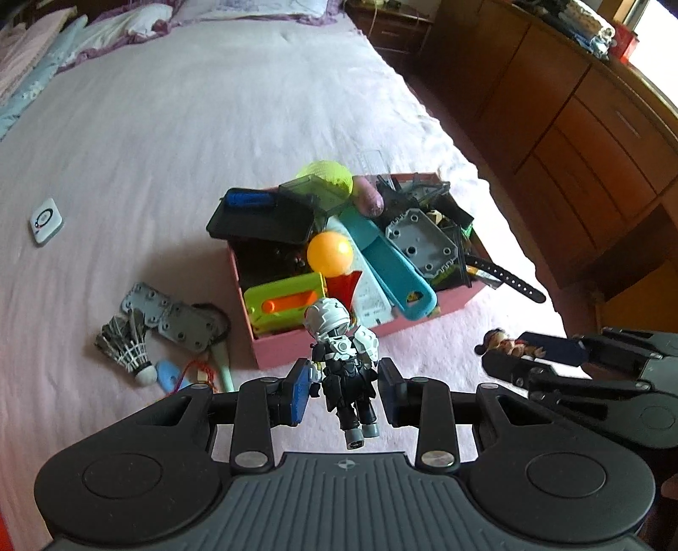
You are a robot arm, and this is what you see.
Is the orange ball narrower than 2 centimetres or not?
No
Which way must the shuttlecock move to reach the pink box at <281, 349>, left or right?
right
Taking the orange ball as the fixed target, in which direction, right or left, must the shuttlecock travel within the frame?
right
Image-space vertical direction needed to move the pink box at <281, 349> onto the orange ball: up or down?
up
If the robot picked up the shuttlecock and carried it over to the orange ball, would it move up or down in the image?
up
